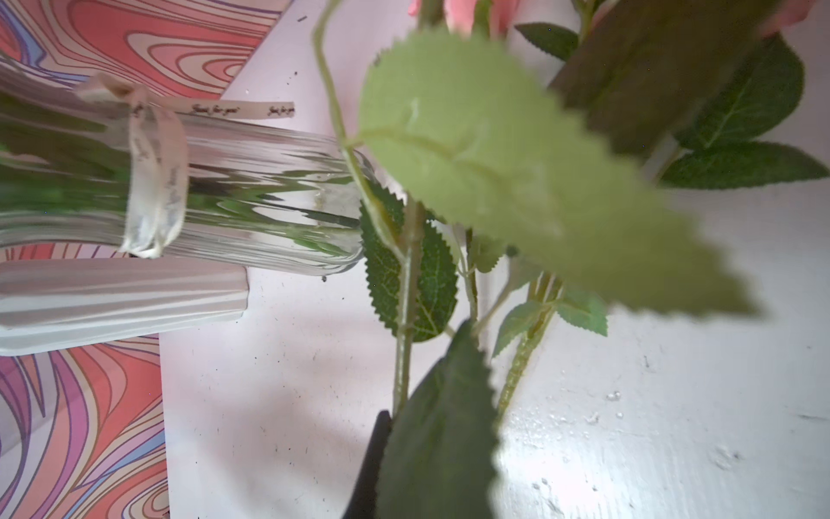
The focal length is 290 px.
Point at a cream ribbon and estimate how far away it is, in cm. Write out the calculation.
Location: (157, 200)
Edge pixels: (160, 255), (184, 98)
Size in pixels = √((184 - 160)² + (255 - 98)²) = 159 px
Real size ≈ 7.9 cm
Depth = focal length · real size / size in pixels = 290 · 7.9 / 159 = 14.4 cm
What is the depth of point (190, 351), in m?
0.538
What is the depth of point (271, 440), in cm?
35.5
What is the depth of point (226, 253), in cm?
18.3
